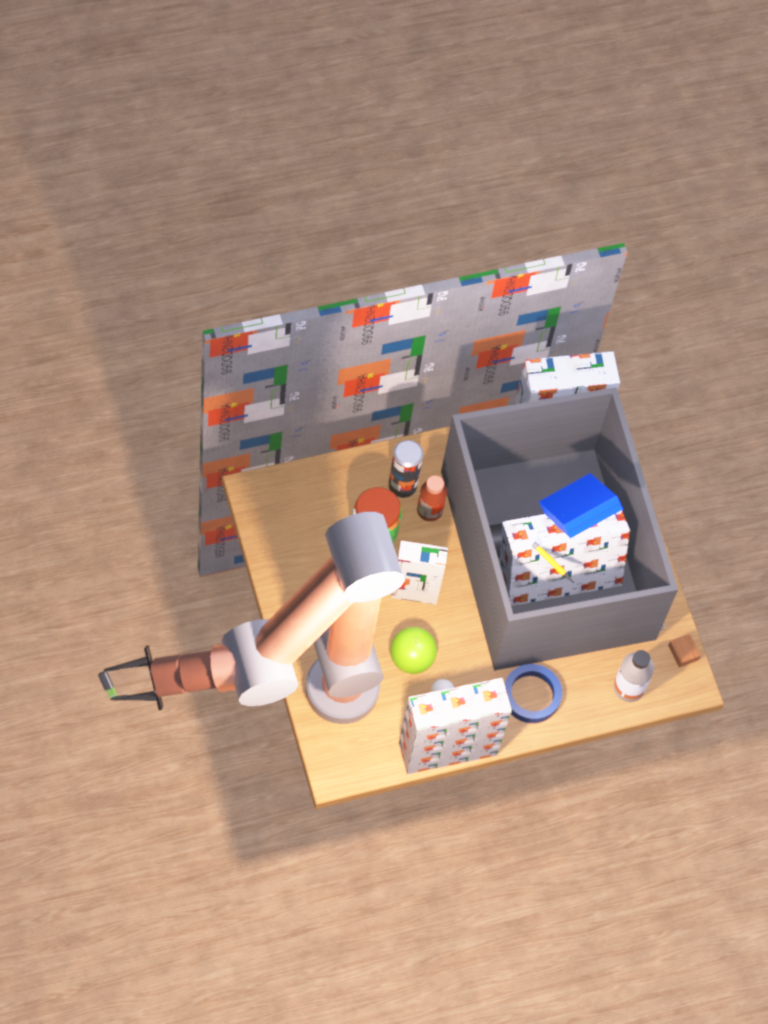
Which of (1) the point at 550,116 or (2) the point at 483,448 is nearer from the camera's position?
(2) the point at 483,448

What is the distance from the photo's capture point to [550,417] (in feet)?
14.869

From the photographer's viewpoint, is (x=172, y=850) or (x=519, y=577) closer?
(x=519, y=577)

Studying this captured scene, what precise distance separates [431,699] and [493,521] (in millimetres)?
502

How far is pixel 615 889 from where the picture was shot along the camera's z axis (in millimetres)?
5019

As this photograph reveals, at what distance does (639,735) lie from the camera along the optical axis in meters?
5.165

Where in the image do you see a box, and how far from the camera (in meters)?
[420, 572], 4.427 meters

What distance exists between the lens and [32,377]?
5.419 metres

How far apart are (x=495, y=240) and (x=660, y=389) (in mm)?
505

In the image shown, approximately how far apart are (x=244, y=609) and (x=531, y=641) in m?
0.980

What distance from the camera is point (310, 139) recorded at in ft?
18.817

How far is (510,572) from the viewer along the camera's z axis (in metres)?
4.459

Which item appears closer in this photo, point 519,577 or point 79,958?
point 519,577

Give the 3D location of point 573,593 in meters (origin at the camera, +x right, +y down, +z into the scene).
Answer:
(0.338, 0.145, 4.543)

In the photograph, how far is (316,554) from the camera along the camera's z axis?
14.976 feet

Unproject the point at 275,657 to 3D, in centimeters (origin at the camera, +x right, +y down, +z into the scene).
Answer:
(-17.1, 22.9, 401.4)

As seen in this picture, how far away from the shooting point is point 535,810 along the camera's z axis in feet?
16.660

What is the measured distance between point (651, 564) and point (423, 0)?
1.996 m
